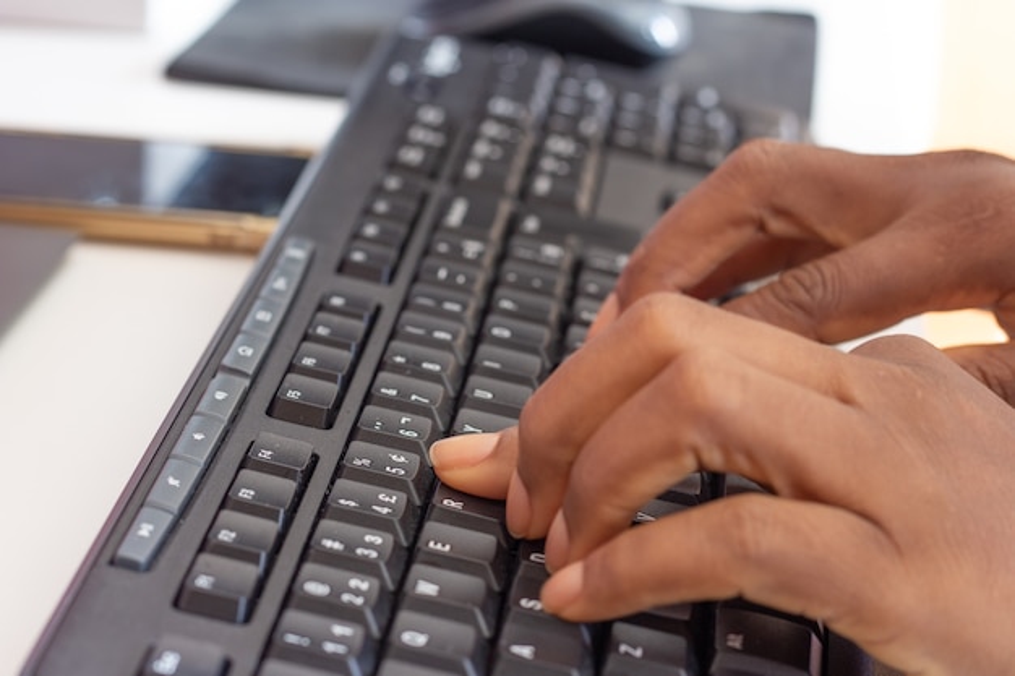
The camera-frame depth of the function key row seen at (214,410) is 400mm.
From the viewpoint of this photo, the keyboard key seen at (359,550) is 373mm away.
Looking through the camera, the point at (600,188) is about 526mm away.
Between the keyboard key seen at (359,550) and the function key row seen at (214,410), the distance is 47mm.
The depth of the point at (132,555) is 366mm.
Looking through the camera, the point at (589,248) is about 494mm away.
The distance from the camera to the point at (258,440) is 395mm.
